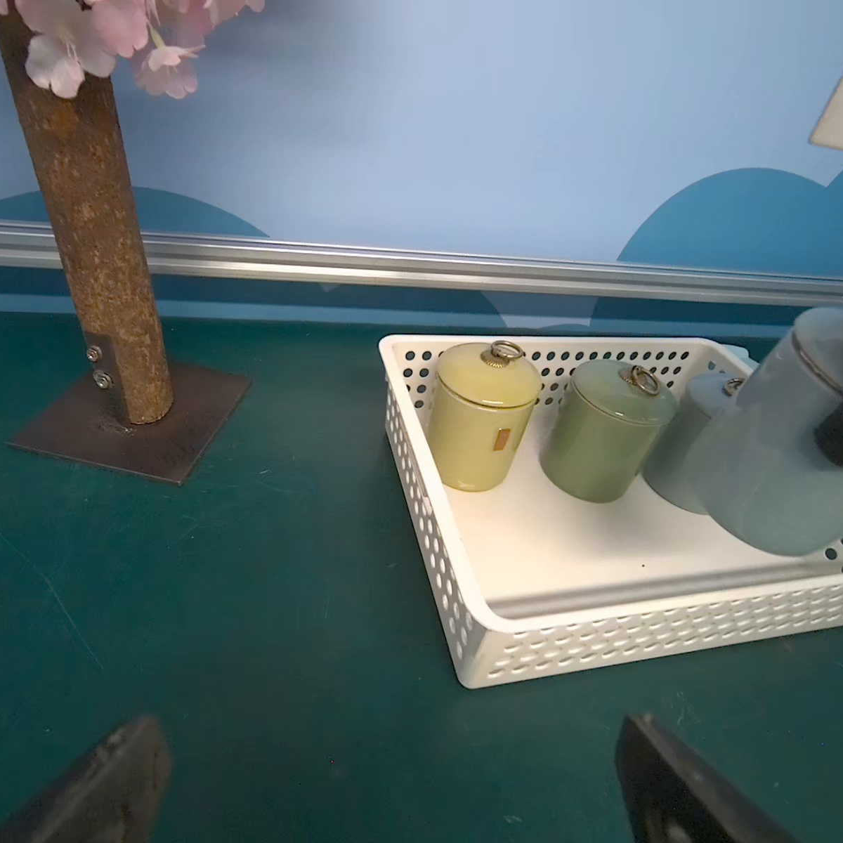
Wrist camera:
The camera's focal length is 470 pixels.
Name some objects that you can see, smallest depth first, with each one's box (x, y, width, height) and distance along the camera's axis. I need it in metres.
- yellow canister: [427, 340, 114, 152]; 0.325 m
- green canister: [541, 359, 137, 143]; 0.337 m

